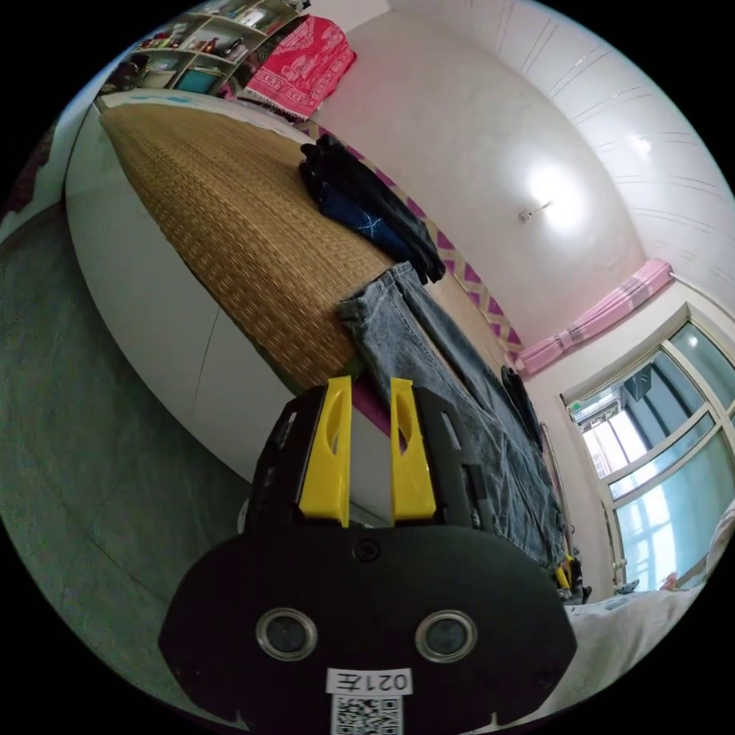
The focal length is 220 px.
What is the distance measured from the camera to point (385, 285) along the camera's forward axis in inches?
11.35

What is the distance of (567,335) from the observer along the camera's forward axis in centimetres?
168.5

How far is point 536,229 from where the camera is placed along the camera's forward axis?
4.906ft

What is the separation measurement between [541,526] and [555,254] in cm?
231.7

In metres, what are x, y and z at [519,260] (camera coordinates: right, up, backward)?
(1.421, 1.030, -1.709)

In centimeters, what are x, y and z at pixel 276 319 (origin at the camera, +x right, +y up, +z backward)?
(-7.8, 4.1, -18.3)

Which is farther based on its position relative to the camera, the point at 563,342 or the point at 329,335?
the point at 563,342

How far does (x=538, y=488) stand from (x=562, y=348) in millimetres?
1989

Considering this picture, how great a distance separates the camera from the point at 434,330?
1.342 feet

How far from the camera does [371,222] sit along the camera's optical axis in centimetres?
38.9

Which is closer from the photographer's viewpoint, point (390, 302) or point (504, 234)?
point (390, 302)

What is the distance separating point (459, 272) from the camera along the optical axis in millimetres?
1931

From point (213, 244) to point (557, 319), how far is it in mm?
2788

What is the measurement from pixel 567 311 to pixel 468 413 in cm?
251.9

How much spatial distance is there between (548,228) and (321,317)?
8.043 ft

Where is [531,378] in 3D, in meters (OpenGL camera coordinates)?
(1.646, -0.099, -1.924)

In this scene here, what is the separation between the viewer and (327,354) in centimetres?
19.7

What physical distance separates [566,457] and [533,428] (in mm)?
950

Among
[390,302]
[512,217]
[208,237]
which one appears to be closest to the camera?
[208,237]

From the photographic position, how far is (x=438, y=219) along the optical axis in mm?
1716

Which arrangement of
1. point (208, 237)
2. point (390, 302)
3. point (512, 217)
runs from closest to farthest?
1. point (208, 237)
2. point (390, 302)
3. point (512, 217)

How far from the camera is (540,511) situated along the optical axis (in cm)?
42.3

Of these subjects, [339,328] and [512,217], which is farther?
[512,217]
